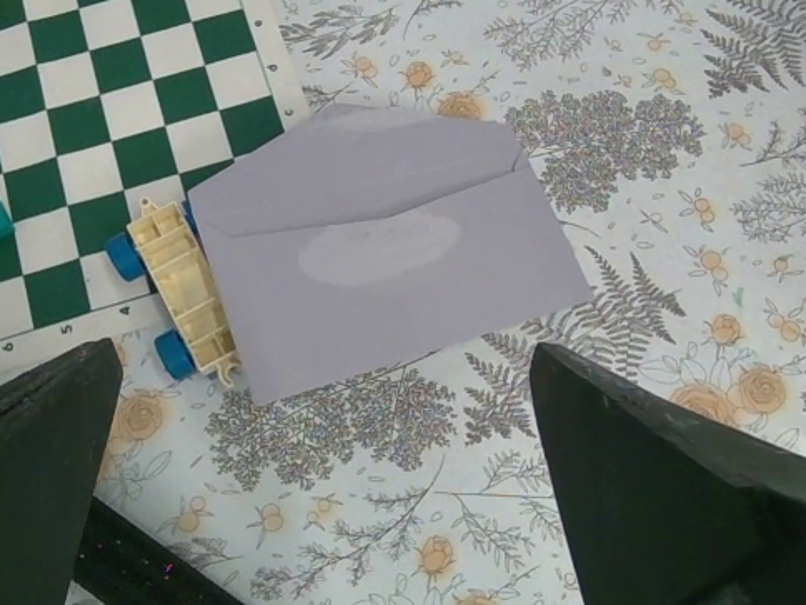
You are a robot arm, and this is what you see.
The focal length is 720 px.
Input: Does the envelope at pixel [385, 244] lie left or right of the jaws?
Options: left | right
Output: right
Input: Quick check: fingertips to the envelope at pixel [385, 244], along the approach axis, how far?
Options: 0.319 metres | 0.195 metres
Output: 0.195 metres
